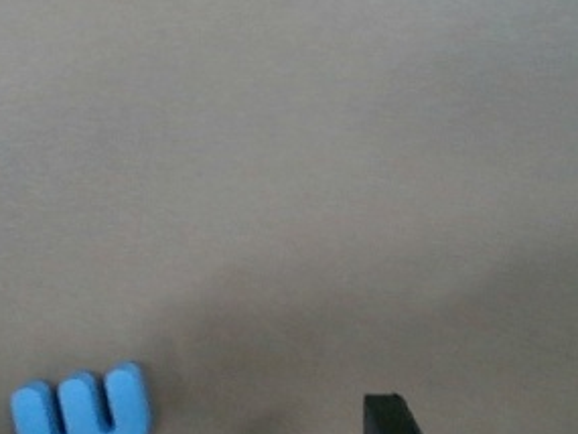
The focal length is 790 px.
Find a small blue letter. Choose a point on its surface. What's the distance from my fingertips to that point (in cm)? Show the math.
Where the fingertips would meet: at (157, 414), depth ≈ 16.4 cm
Small blue letter: at (90, 428), depth ≈ 21.8 cm
Ahead = object depth - fingertip depth = 21.8 - 16.4 = 5.4 cm
Right of the fingertips ≈ -2.2 cm
Down from the fingertips ≈ 2.4 cm
Distance = sqrt(ahead^2 + right^2 + down^2) = sqrt(5.4^2 + (-2.2)^2 + 2.4^2) = 6.3 cm
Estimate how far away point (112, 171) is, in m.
0.226
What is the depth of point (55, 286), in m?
0.227
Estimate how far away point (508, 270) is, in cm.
21.5
